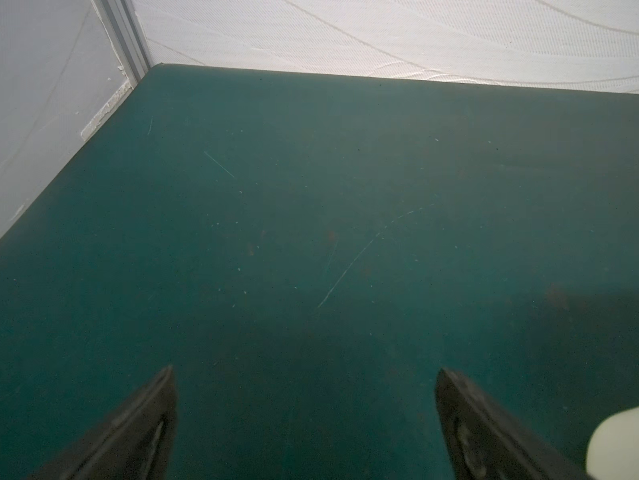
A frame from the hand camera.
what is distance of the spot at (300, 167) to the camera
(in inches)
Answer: 10.1 in.
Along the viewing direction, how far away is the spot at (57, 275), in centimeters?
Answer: It's 18.2 cm away.
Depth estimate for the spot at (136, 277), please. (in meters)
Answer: Somewhere near 0.184 m.
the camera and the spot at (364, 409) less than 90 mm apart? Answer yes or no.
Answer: no
